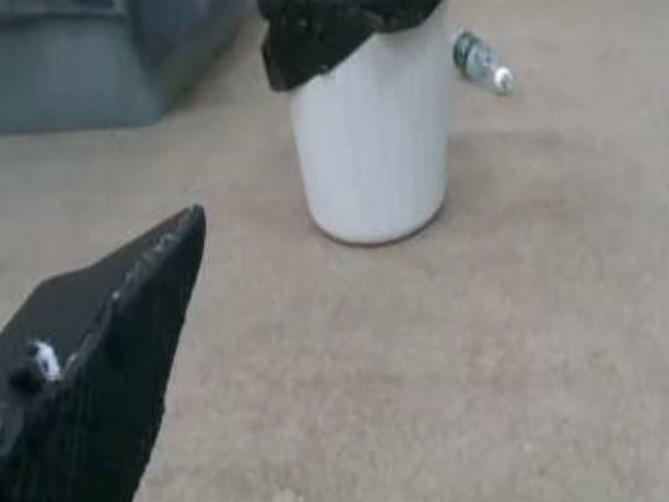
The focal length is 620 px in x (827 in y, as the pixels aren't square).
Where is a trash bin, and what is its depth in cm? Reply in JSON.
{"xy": [350, 5], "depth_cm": 69.1}
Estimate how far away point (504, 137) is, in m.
1.024
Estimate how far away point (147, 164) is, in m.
1.076
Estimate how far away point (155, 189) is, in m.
1.009
